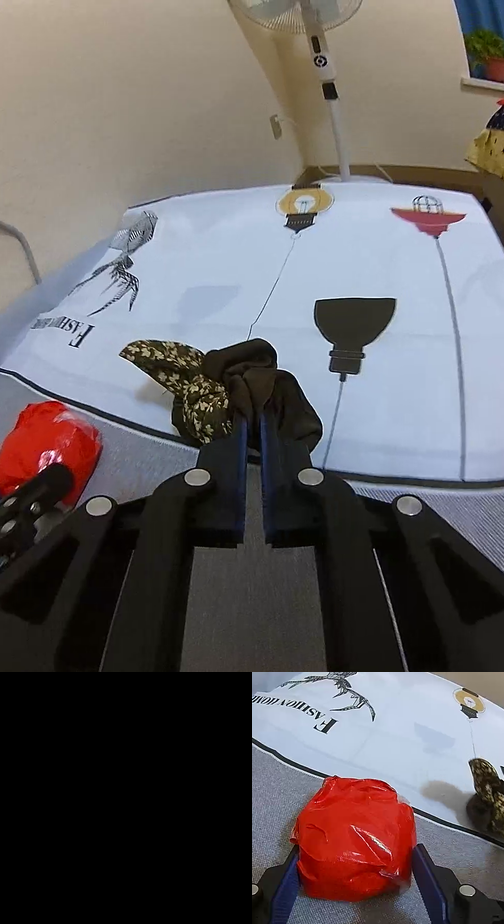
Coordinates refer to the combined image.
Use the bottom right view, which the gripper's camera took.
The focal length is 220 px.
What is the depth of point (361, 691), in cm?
28.8
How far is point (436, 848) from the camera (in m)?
0.15
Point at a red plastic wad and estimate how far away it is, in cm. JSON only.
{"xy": [354, 839], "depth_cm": 10.3}
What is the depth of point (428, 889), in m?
0.09
